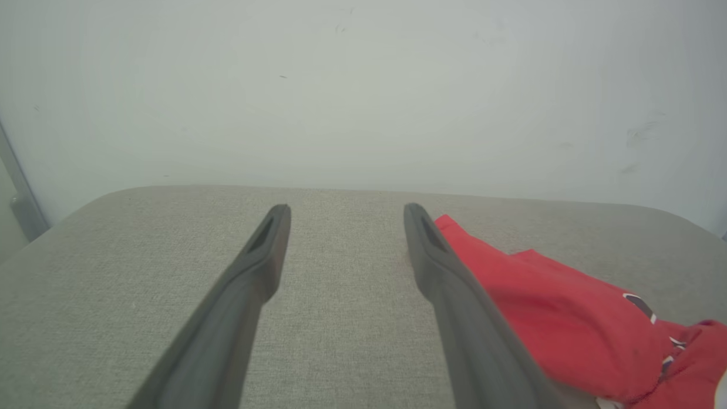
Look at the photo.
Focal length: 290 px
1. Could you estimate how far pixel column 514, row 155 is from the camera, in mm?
I'd say 676 millimeters.
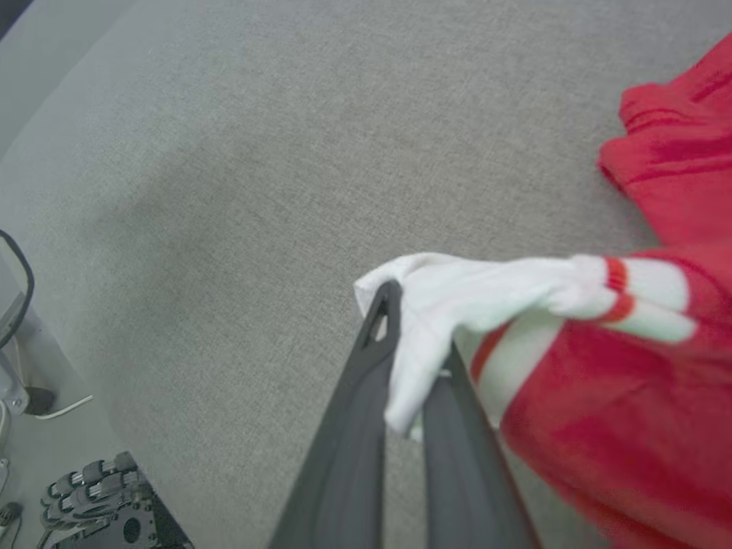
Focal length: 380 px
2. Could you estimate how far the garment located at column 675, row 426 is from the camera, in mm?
I'd say 108 millimeters.
